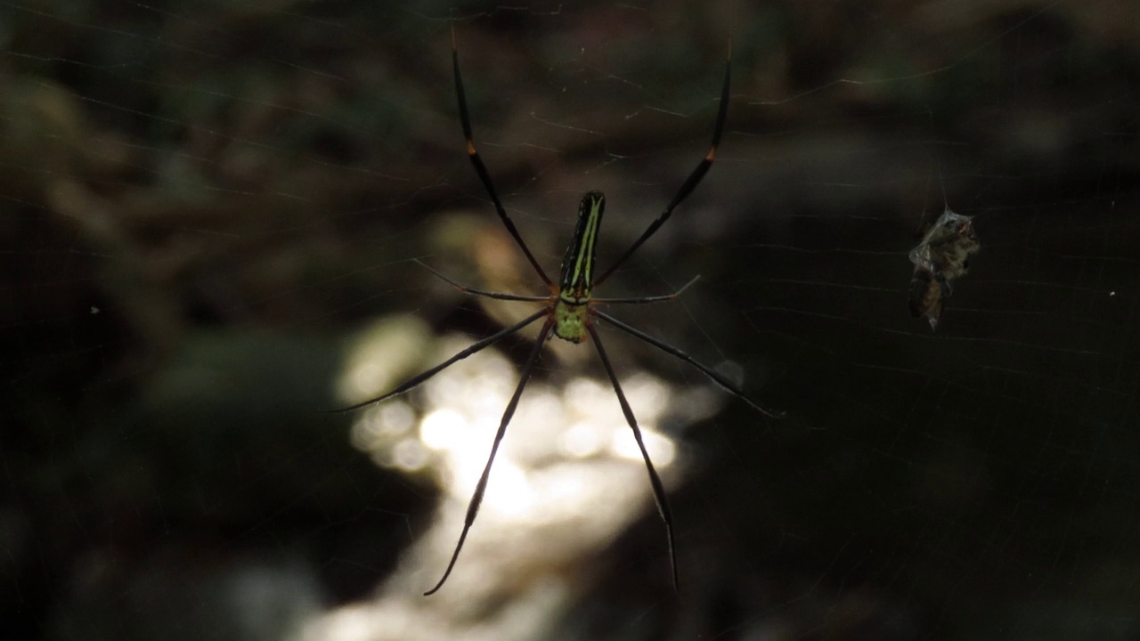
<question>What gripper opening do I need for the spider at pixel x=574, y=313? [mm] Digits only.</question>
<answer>95</answer>
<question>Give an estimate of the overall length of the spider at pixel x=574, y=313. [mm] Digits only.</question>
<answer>155</answer>
